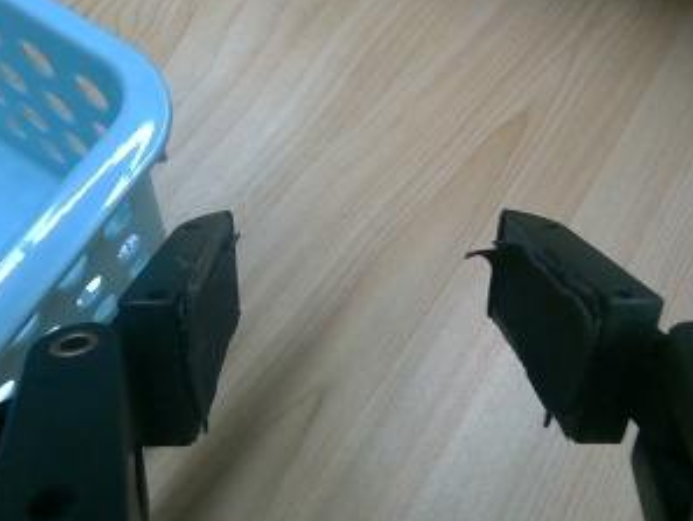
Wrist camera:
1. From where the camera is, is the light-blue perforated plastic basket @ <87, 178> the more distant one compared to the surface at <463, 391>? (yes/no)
No.
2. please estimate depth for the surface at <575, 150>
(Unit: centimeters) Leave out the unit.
21.2
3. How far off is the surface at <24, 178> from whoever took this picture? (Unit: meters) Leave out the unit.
0.165
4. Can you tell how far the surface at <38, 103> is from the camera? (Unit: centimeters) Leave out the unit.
12.6
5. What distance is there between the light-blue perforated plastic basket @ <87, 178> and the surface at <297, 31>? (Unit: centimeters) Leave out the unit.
15.3
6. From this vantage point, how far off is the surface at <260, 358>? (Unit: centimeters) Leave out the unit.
15.8
